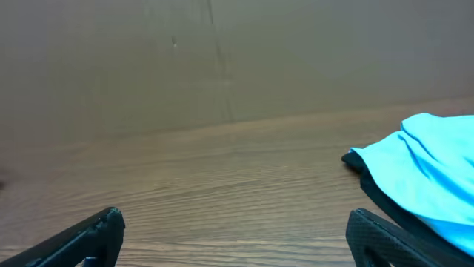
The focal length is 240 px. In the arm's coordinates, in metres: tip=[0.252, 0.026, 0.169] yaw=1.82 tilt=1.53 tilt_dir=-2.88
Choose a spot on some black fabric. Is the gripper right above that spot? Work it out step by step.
Black fabric: pixel (404, 218)
Spot straight below the gripper: below the image
Gap right in the image ≈ 0.174 m
Gap up in the image ≈ 0.143 m
Image right, in the arm's axes = (cos(yaw), sin(yaw)) = (cos(1.82), sin(1.82)) = (-0.247, 0.969)
Image up, in the arm's axes = (-sin(yaw), cos(yaw)) = (-0.969, -0.247)
Move = gap right × image right + gap up × image up = 0.174 × (-0.247, 0.969) + 0.143 × (-0.969, -0.247) = (-0.182, 0.133) m
Goal = tip + move = (0.252, 0.026) + (-0.182, 0.133) = (0.070, 0.159) m
Distance to move = √((-0.182)² + 0.133²) = 0.225 m
Lined up (within 0.02 m)? 0.225 ≥ 0.02, so no
